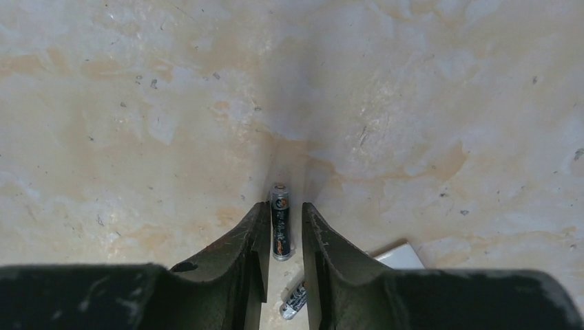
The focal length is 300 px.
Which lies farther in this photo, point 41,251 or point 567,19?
point 41,251

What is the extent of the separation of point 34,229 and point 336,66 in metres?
0.19

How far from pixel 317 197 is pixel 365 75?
0.205 ft

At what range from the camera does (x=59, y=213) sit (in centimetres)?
16.3

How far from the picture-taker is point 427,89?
12.6cm

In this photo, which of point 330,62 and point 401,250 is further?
point 401,250

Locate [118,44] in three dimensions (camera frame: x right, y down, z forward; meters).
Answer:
(-0.073, -0.052, 0.124)

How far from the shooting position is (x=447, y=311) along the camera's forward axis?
31 millimetres

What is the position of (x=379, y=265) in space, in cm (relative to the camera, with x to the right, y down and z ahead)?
(2.2, 2.5, 7.6)

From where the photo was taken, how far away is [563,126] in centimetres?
13.0

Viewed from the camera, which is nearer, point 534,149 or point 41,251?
point 534,149

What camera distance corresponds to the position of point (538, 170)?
0.14m

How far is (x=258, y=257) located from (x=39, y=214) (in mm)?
143

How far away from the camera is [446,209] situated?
0.492 feet

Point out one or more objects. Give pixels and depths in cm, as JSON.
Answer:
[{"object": "dark battery", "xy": [280, 230], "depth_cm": 15.1}]

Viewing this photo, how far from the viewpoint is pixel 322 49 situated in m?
0.12

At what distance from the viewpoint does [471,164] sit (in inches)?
5.47

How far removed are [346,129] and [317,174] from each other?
0.084 ft
